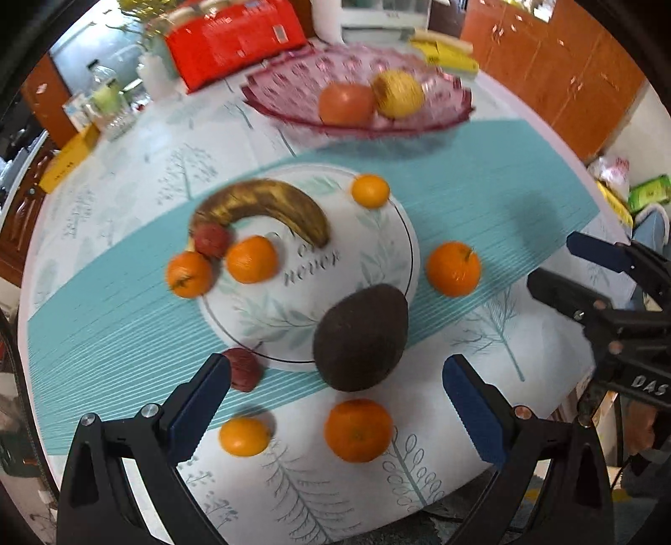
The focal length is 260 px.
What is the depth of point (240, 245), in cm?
18.4
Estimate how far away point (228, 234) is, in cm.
21.2
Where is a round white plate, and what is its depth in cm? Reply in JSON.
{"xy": [273, 317], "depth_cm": 20.1}
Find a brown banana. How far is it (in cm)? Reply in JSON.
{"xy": [276, 199], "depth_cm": 20.8}
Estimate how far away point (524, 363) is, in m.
0.182
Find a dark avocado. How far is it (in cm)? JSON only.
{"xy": [362, 336], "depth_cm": 14.6}
